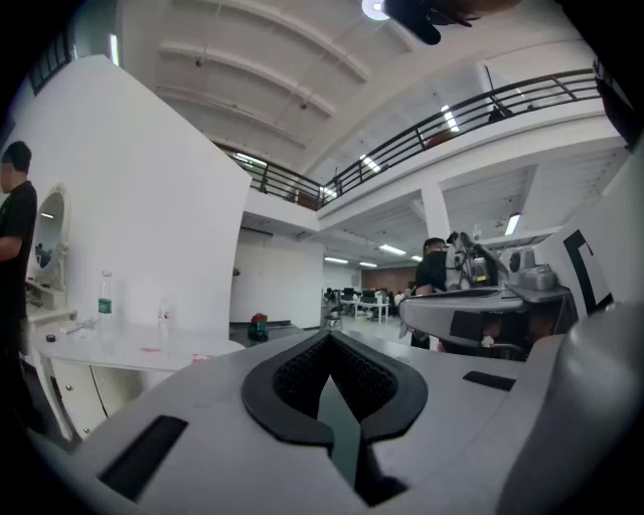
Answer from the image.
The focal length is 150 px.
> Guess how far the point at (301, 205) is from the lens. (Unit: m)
It's about 3.411 meters away.
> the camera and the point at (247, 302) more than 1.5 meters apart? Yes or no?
Yes
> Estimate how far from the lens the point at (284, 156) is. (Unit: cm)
That's 464.0 centimeters.
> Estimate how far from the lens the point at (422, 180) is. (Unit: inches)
The depth is 65.0 inches.
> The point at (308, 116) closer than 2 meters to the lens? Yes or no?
No
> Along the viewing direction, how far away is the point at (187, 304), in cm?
78.4 centimeters from the camera.
